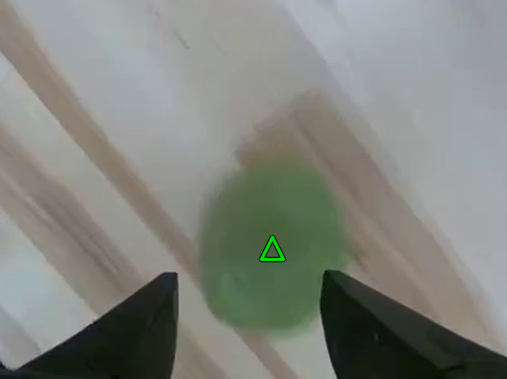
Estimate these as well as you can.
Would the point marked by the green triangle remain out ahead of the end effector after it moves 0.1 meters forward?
No
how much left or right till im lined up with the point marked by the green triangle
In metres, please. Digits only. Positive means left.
-0.013
